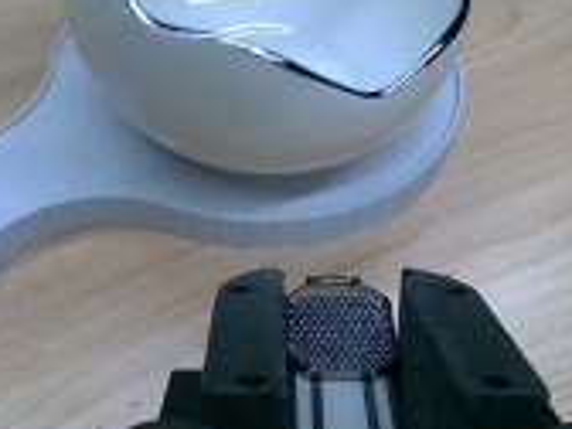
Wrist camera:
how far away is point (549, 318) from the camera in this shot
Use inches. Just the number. 10.2
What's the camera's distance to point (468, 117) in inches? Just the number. 12.6
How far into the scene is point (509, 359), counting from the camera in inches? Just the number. 3.2
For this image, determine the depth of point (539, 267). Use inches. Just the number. 10.7
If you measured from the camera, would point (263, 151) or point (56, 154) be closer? point (263, 151)
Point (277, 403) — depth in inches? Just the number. 3.0
